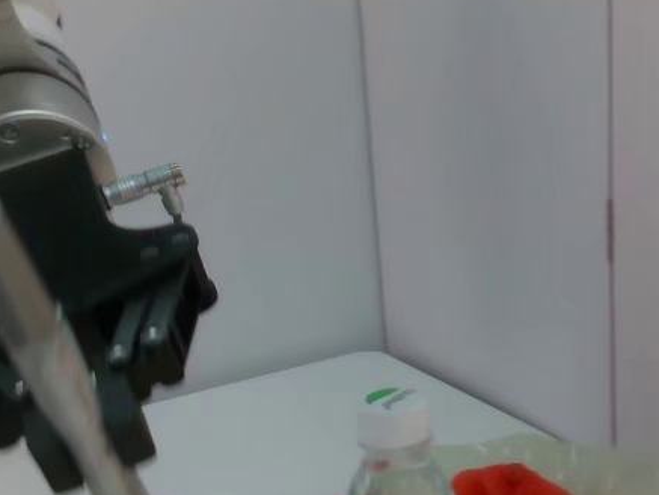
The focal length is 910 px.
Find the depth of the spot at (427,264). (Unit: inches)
About 35.6 in.
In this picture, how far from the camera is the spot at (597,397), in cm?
About 69.8 cm.
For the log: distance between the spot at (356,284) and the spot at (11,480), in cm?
About 39.3 cm.
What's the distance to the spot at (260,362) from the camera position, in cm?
About 94.8 cm.
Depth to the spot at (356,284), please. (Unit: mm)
About 981 mm.
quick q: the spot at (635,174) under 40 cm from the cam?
Nope.
